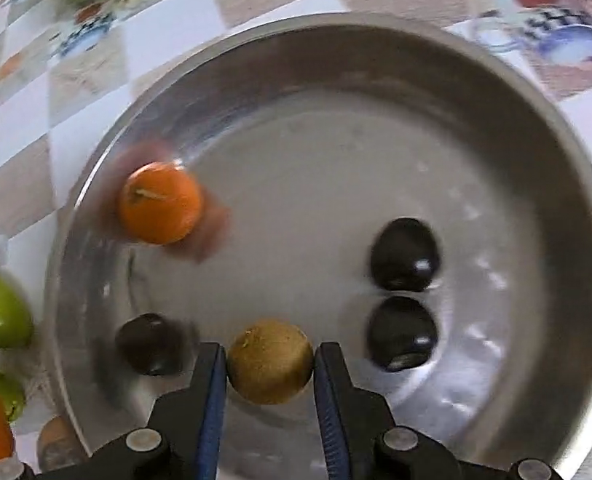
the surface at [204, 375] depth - 10.2 cm
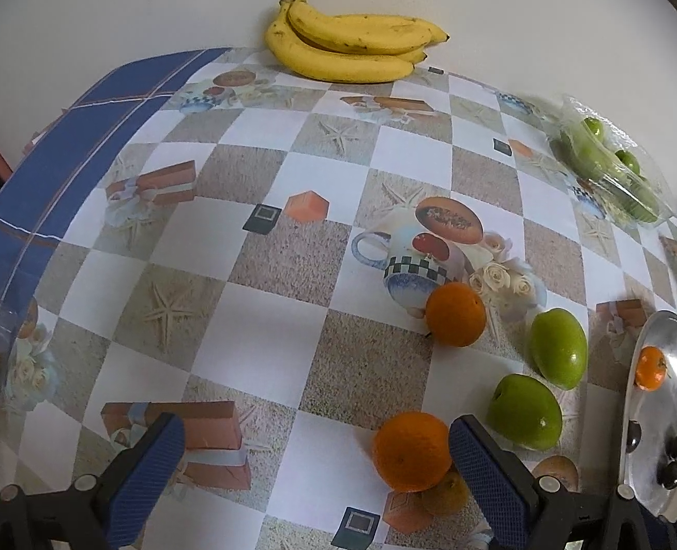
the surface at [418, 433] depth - 12.7 cm
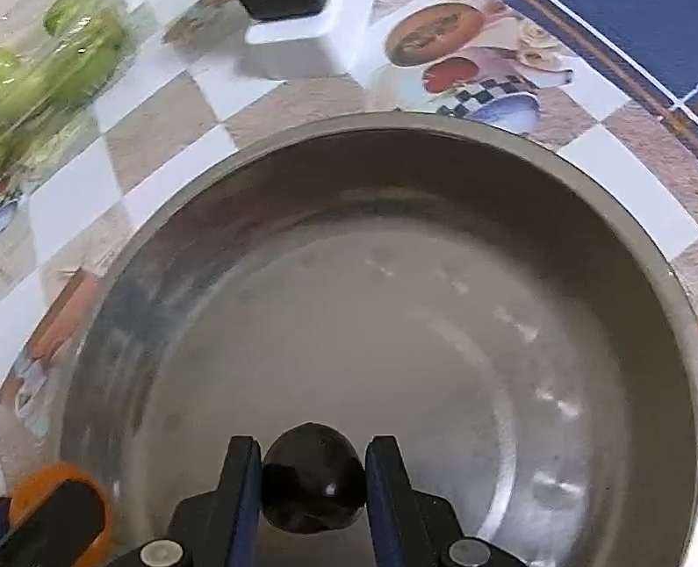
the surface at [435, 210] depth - 19.8 cm
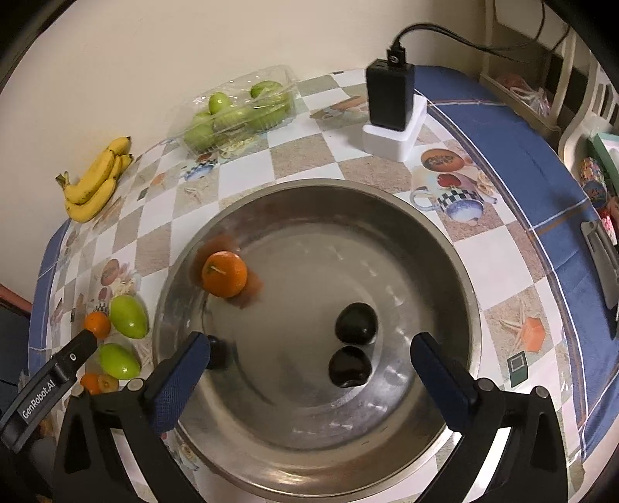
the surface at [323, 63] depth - 31.3 cm
